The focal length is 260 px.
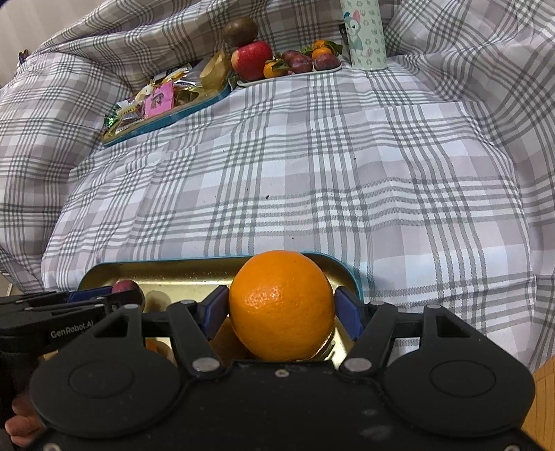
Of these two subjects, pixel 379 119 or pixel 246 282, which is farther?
pixel 379 119

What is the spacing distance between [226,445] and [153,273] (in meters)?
0.242

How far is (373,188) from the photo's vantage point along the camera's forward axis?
0.716 feet

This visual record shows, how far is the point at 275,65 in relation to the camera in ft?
1.210

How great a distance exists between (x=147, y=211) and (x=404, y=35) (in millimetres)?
480

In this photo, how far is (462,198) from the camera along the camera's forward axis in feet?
0.625

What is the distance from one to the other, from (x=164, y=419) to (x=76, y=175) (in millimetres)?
586

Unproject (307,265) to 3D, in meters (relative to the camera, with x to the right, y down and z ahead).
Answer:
(0.013, 0.020, 0.132)

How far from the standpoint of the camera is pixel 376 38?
0.318 metres

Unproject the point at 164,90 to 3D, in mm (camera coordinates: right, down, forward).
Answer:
(-223, -255, 401)

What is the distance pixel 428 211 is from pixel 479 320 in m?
0.102

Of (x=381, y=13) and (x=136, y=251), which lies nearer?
(x=136, y=251)

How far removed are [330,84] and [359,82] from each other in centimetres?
4.6

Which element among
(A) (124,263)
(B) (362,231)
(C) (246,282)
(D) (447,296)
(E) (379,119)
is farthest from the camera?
(E) (379,119)

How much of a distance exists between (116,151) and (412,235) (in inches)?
20.14

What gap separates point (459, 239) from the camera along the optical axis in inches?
6.93

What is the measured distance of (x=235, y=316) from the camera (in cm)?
12.5

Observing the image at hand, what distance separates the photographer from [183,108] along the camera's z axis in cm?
38.2

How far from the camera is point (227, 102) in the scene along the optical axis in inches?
14.56

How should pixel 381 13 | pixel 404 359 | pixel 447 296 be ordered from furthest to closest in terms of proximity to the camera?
1. pixel 381 13
2. pixel 447 296
3. pixel 404 359

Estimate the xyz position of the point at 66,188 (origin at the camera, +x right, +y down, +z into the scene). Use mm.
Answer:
(-470, -82, 410)

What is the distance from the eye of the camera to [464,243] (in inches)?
6.81

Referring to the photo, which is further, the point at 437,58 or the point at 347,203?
the point at 437,58
